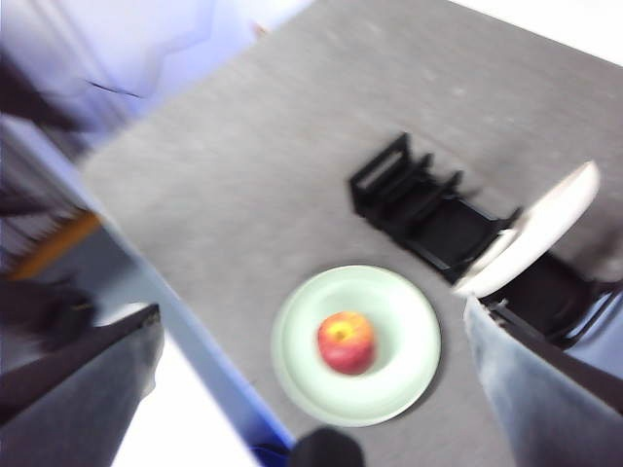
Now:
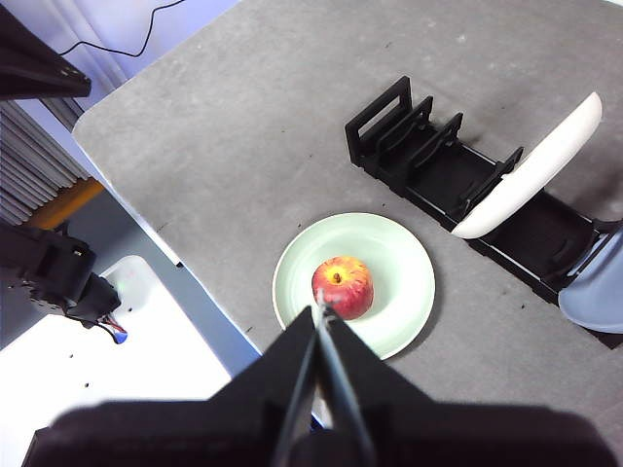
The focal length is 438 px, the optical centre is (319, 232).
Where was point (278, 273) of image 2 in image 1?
[283, 327]
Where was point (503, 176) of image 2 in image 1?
[502, 232]
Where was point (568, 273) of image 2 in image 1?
[569, 334]
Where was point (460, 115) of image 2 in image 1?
[461, 172]
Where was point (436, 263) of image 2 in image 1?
[440, 317]
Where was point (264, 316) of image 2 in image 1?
[269, 369]
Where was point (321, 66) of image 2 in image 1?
[324, 116]
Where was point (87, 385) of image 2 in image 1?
hidden
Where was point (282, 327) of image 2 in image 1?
[287, 381]
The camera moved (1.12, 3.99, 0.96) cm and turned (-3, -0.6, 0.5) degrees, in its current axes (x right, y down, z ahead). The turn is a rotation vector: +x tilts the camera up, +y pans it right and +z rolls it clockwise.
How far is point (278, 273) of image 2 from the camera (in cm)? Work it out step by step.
In image 1: (283, 327)
Lens distortion: small
With the camera's turn undone = (283, 327) rotated by (3, 0.6, -0.5) degrees = (289, 303)
Parallax in y = 303 − 273 = 30 px
Pixels from centre = 303 − 232 = 71 px
Depth = (focal length × move down − pixels from centre × move ahead) / parallax = (438 × 3.99 − 71 × 0.96) / 30 = (1747.62 − 68.16) / 30 = 1679.46 / 30 = 56.0 cm
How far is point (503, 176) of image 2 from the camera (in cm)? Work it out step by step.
In image 1: (502, 232)
Lens distortion: small
With the camera's turn undone = (502, 232) rotated by (3, 0.6, -0.5) degrees = (508, 207)
Parallax in y = 207 − 176 = 31 px
Pixels from centre = 207 − 232 = -25 px
Depth = (focal length × move down − pixels from centre × move ahead) / parallax = (438 × 3.99 − (-25) × 0.96) / 31 = (1747.62 − (-24)) / 31 = 1771.62 / 31 = 57.1 cm
